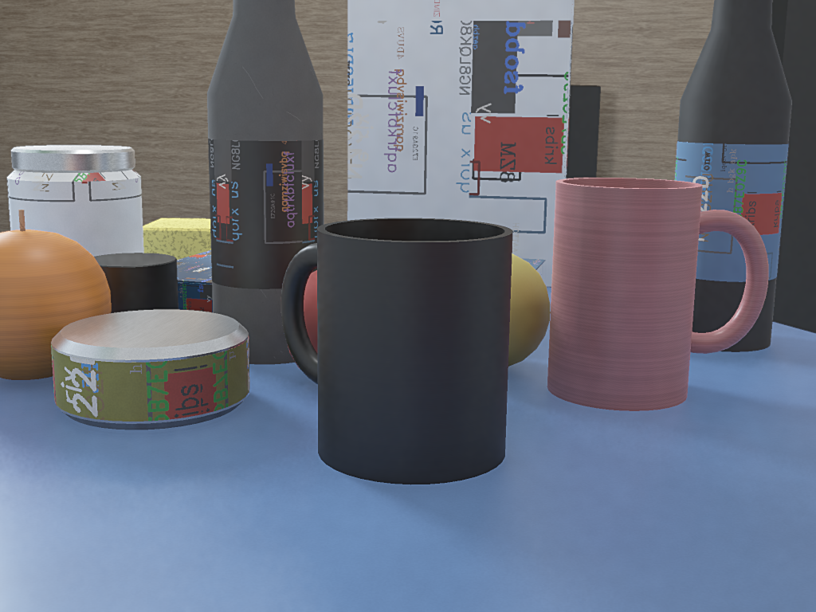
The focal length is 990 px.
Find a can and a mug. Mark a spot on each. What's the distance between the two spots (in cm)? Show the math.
Can: at (151, 368), depth ~ 40.2 cm
Mug: at (637, 290), depth ~ 43.3 cm
Difference across the image ~ 20.7 cm
Depth difference = 43.3 - 40.2 = 3.1 cm
Total distance = sqrt(difference across the image**2 + depth difference**2) = sqrt(20.7**2 + 3.1**2) = 20.9 cm
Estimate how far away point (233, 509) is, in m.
0.331
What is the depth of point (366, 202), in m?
0.757
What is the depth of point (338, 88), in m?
3.428
